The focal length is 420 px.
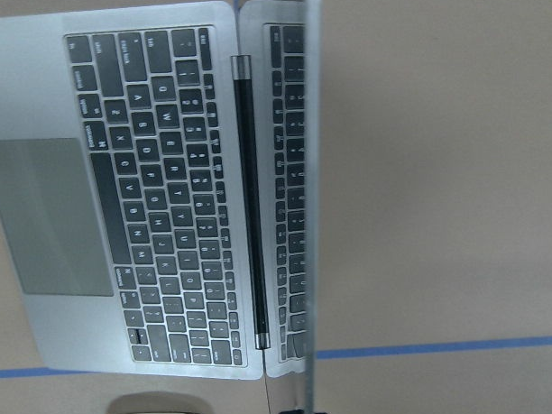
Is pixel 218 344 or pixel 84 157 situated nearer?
pixel 84 157

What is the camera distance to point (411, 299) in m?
0.376

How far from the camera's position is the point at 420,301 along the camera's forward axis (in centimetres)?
37.6

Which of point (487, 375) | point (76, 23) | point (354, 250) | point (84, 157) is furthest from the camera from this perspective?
point (487, 375)

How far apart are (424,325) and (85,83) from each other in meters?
0.348

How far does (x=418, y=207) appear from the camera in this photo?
0.345 metres

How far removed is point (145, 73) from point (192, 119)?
45 mm

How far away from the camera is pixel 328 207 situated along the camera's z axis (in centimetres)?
34.8

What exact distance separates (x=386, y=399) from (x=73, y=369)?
311 mm

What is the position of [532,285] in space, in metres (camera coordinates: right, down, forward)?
(0.224, 0.069, 0.365)

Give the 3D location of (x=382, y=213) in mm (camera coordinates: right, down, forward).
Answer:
(89, 5, 348)

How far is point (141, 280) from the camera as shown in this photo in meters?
0.360

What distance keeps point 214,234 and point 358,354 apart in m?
0.185

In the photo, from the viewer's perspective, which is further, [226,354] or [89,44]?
[226,354]

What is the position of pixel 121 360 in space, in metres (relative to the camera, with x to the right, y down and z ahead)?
(-0.148, 0.147, 0.398)

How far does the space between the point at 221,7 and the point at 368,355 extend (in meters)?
0.325

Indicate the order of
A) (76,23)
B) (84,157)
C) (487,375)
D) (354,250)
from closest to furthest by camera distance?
(76,23), (84,157), (354,250), (487,375)

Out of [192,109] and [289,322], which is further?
[289,322]

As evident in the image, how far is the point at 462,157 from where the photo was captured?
1.079ft

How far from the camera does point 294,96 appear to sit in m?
0.309

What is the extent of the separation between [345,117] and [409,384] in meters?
0.270

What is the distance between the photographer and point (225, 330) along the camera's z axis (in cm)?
37.7

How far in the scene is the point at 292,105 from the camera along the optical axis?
31.1 centimetres
